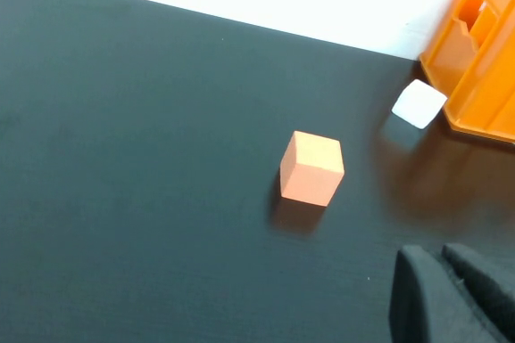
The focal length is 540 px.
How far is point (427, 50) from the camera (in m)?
0.644
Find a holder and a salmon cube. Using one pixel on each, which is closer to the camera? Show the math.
Holder: pixel (479, 61), depth ≈ 52.3 cm
Salmon cube: pixel (311, 168), depth ≈ 39.7 cm
Compare the depths: 39.7 < 52.3
Answer: salmon cube
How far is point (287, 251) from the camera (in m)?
0.375
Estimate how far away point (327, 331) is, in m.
0.333
